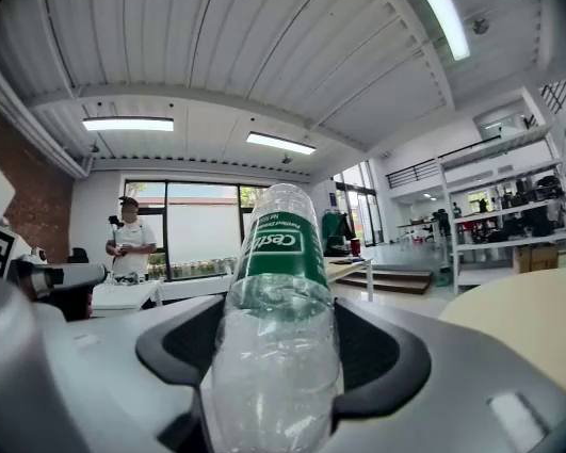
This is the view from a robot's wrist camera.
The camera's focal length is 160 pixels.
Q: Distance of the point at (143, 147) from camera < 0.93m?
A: no
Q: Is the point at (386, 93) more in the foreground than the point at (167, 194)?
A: yes
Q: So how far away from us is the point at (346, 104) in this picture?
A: about 1.88m
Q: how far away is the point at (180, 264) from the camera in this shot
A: about 2.94m
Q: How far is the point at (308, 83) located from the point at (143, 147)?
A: about 2.87m
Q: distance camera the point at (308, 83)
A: about 1.52m
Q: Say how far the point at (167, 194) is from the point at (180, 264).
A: about 1.51m
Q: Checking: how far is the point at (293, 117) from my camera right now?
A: about 2.06m
